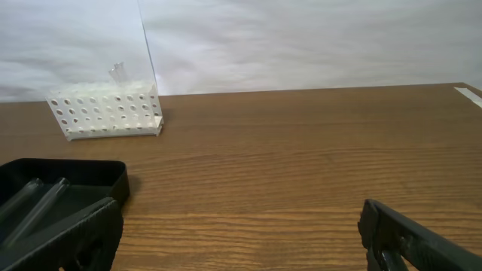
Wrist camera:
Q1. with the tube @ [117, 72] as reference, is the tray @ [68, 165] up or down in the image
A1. down

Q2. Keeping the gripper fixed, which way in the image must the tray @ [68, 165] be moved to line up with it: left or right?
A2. right

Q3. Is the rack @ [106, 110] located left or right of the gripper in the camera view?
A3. left

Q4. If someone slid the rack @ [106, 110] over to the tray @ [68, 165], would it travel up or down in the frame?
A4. down

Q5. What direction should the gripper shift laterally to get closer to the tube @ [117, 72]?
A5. left

